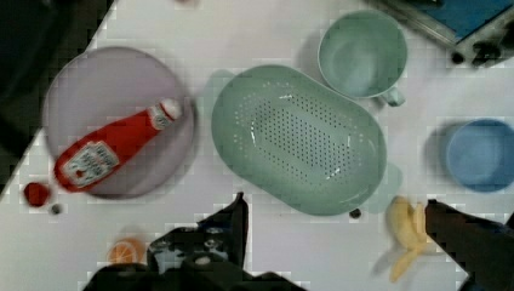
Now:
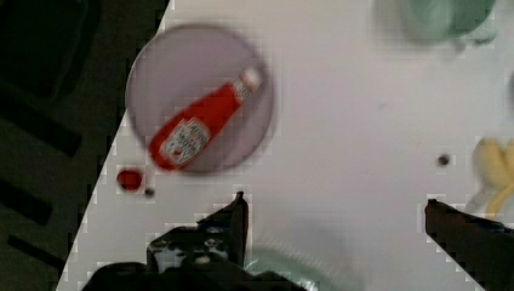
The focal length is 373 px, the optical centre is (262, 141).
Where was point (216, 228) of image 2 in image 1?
on the gripper
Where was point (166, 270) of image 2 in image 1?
on the gripper
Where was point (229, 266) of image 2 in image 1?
on the gripper
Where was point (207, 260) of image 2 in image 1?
on the gripper
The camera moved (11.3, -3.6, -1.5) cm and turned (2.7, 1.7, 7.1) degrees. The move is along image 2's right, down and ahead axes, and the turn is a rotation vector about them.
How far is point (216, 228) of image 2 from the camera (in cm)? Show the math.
In image 1: it moves with the camera, so can't triangulate
Depth ≈ 12.3 cm
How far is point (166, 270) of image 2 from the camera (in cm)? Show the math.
In image 1: it moves with the camera, so can't triangulate
Depth ≈ 10.2 cm
